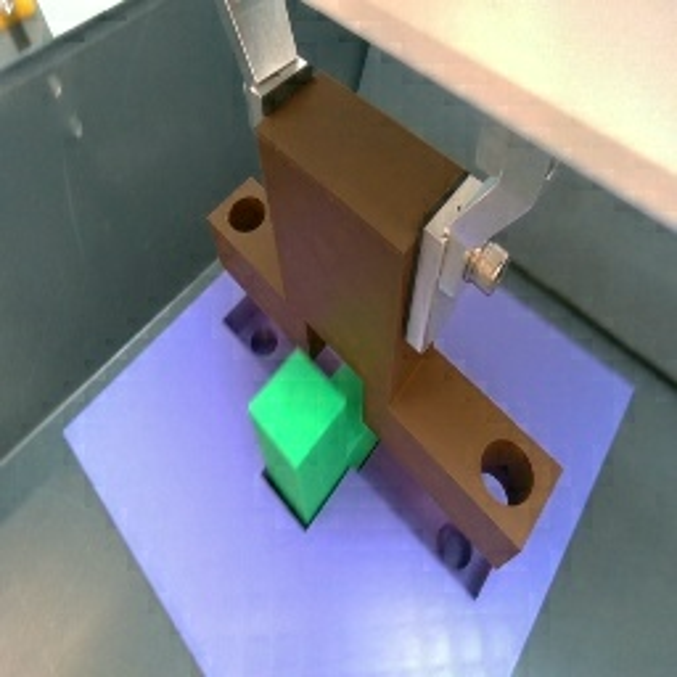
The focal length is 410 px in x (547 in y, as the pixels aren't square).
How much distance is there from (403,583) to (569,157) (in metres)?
0.166

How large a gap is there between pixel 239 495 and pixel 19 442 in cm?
18.3

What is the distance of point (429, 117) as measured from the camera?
0.362 meters

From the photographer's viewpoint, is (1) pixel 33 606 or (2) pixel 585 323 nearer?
(1) pixel 33 606

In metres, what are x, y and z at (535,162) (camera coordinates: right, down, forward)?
(0.044, -0.028, 0.088)

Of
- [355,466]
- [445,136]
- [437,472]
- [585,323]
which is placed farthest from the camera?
[445,136]

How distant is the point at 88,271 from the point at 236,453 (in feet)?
0.517

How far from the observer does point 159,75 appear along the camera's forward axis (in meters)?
0.282

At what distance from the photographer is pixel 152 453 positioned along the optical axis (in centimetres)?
22.2

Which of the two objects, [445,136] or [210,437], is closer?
[210,437]

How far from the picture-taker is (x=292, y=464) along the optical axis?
0.533 ft

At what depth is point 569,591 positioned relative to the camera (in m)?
0.236

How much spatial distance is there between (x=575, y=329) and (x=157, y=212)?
0.324 metres

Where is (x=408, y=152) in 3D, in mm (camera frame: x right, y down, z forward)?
(23, -41, 122)

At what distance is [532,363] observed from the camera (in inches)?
9.43

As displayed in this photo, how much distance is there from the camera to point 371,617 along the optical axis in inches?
7.31

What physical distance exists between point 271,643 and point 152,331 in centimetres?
20.8

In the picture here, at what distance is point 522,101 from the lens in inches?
2.58

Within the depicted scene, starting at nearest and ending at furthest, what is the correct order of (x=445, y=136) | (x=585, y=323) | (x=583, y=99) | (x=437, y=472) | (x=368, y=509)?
1. (x=583, y=99)
2. (x=437, y=472)
3. (x=368, y=509)
4. (x=585, y=323)
5. (x=445, y=136)

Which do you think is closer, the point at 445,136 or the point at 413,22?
the point at 413,22

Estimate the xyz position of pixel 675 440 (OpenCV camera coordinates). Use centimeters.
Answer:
(23.1, 5.1, 27.4)

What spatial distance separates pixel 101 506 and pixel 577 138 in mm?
293

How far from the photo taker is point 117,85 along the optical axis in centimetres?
26.7
